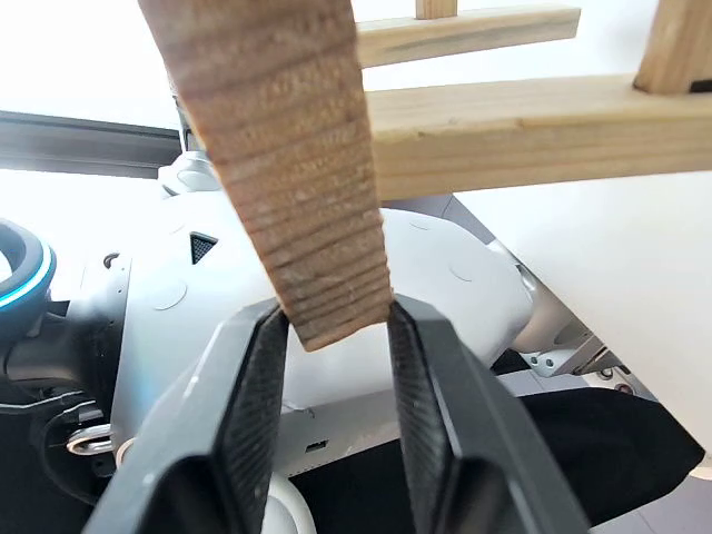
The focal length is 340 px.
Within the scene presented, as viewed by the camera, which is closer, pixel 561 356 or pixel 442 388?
pixel 442 388

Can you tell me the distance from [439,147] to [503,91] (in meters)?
0.030

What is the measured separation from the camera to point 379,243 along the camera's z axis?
0.082 metres

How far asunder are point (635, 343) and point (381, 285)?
0.854ft

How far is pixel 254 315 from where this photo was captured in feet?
0.272

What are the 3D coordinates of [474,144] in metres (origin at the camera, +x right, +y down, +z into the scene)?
(0.028, -0.032, 0.076)

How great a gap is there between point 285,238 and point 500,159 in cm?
5.3

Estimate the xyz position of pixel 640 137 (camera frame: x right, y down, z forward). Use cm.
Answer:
(6.9, -3.5, 7.9)

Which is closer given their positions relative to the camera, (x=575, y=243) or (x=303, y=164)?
(x=303, y=164)

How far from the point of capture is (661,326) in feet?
0.761

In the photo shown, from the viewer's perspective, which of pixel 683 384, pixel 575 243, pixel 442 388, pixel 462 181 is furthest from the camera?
pixel 575 243

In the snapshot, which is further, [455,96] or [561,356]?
[561,356]

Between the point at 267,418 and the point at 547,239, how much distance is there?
308mm

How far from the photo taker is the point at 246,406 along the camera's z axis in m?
0.063

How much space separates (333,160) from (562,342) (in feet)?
1.146

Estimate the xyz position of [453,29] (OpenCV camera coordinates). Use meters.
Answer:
(0.050, -0.124, 0.164)

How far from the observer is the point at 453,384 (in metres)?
0.061

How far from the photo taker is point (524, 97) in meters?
0.083

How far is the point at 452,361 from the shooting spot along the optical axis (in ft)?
0.217

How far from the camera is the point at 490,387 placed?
0.061 meters

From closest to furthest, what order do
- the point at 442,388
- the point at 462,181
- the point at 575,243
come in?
the point at 442,388
the point at 462,181
the point at 575,243

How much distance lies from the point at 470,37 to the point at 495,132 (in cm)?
13.0

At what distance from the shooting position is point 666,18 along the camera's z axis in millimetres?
75
